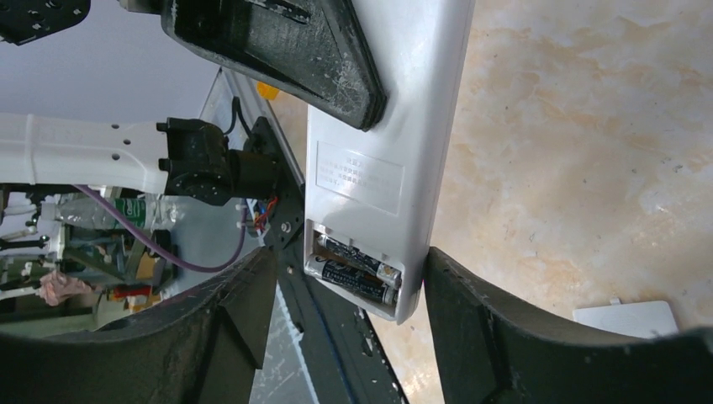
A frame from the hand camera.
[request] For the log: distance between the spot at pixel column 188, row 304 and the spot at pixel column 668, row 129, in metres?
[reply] 0.252
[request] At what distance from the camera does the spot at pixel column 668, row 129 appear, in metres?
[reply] 0.201
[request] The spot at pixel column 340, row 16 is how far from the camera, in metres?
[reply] 0.105
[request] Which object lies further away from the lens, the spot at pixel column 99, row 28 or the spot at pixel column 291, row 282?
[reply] spot at pixel column 99, row 28
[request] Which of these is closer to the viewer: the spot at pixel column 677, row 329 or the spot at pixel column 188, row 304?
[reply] spot at pixel column 188, row 304
